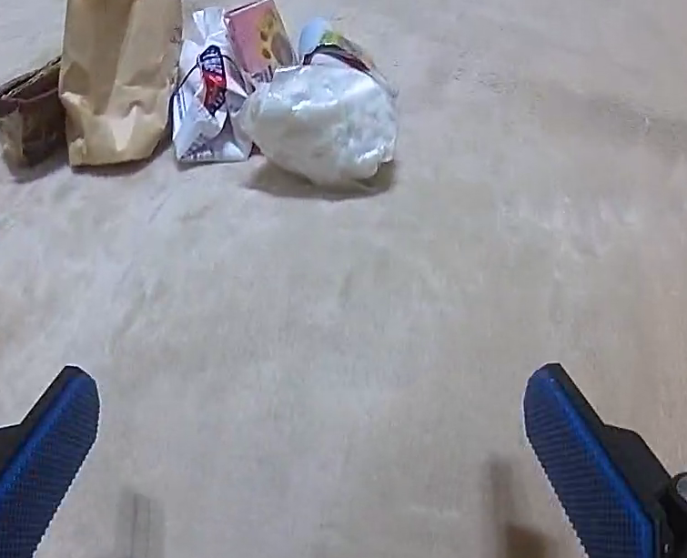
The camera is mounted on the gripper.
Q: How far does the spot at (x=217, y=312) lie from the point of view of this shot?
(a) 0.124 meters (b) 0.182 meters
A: (b)
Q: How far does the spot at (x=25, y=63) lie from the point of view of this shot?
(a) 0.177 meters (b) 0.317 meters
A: (b)
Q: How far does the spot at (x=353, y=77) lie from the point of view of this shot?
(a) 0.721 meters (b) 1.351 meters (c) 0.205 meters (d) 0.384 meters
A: (c)
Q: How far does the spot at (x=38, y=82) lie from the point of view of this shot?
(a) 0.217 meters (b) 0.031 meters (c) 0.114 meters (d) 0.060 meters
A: (a)
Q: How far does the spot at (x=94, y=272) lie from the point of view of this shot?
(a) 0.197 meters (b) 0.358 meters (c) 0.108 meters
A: (a)
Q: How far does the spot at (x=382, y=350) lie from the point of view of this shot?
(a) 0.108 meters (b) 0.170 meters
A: (b)
